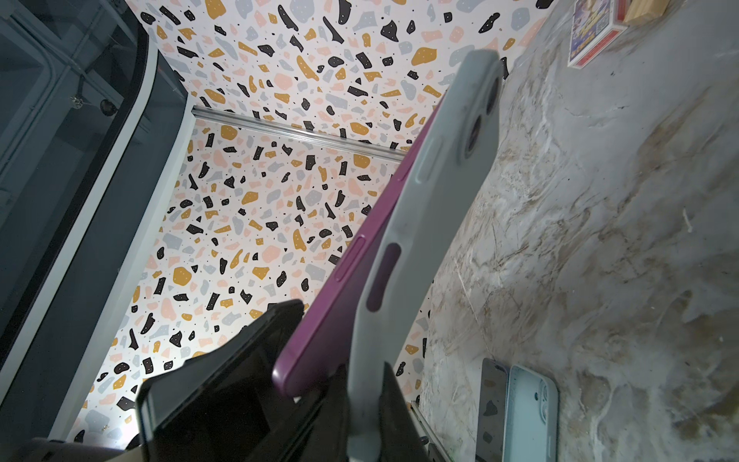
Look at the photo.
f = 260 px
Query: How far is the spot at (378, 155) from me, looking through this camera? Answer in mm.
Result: about 950 millimetres
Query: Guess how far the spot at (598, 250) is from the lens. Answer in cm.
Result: about 26 centimetres
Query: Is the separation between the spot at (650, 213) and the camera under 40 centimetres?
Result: yes
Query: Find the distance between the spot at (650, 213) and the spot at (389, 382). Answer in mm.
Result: about 272 millimetres
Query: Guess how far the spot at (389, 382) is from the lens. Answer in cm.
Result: about 8 centimetres
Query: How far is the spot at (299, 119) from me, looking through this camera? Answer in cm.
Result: about 91 centimetres
